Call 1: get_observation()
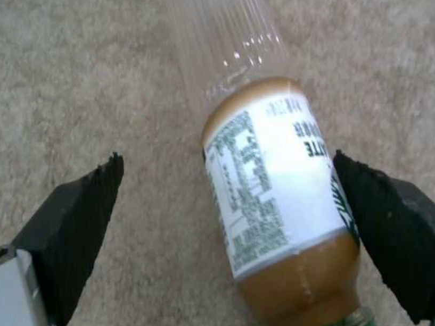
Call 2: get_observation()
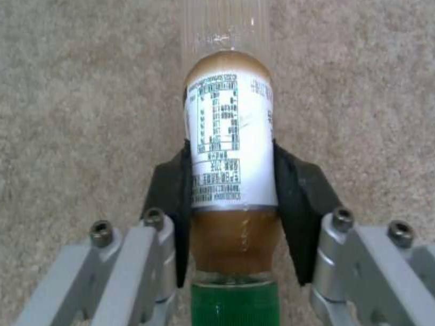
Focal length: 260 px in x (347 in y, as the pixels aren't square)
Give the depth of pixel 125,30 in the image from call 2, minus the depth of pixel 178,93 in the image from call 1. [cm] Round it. 3 centimeters
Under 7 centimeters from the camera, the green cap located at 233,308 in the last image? nope
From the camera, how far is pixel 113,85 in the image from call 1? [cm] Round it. 17 centimeters
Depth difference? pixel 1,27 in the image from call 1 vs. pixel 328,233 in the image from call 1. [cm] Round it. 9 centimeters
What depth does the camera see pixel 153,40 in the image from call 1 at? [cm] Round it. 18 centimeters
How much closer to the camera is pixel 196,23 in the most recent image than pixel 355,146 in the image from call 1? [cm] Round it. 3 centimeters
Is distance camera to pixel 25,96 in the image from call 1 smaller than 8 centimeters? nope
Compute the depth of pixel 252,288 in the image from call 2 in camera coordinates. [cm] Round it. 10 centimeters
